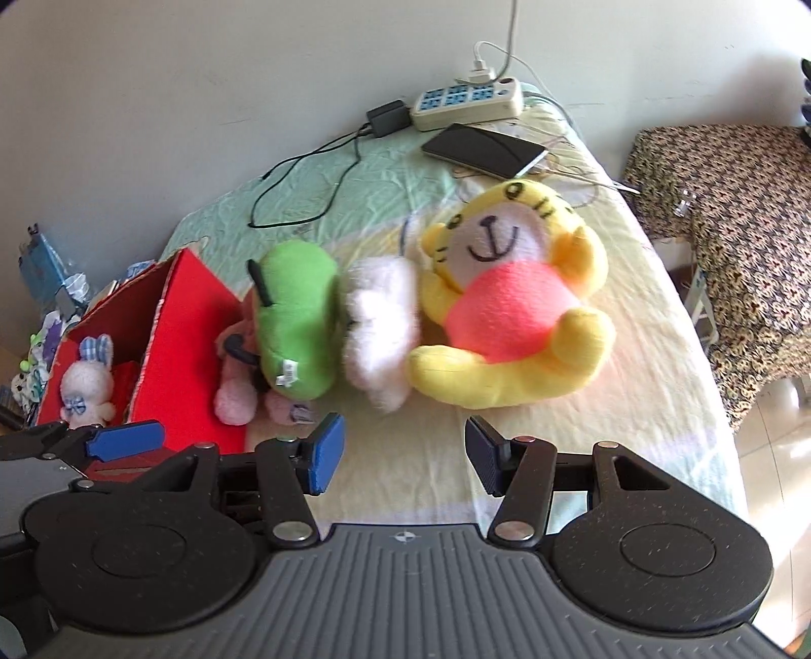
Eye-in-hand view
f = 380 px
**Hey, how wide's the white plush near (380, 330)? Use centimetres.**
Roughly 5.2 cm.

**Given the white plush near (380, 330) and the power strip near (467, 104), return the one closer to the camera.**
That would be the white plush.

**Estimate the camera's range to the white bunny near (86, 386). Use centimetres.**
The depth is 32.9 cm.

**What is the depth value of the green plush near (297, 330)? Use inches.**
10.6 in or so.

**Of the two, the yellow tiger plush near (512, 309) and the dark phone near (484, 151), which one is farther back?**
The dark phone, I'd say.

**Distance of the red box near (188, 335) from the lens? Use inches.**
I'd estimate 11.5 in.

